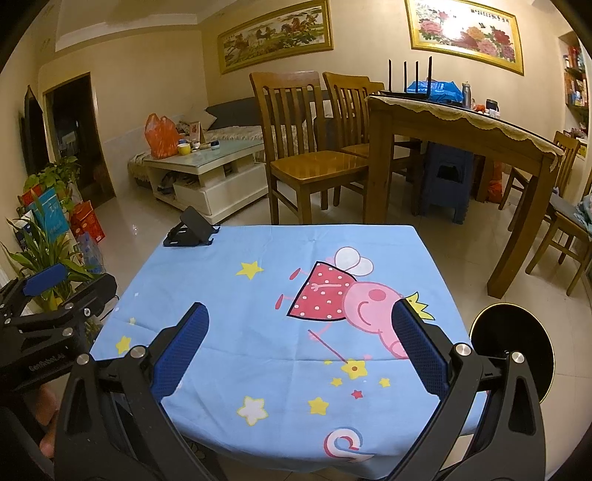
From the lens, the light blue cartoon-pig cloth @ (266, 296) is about 14.1 inches away.
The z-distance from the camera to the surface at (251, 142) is 60.6 inches.
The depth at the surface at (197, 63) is 103.7 inches.
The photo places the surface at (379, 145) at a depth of 31.7 inches.
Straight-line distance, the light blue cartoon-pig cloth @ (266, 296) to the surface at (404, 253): 11.1 inches.
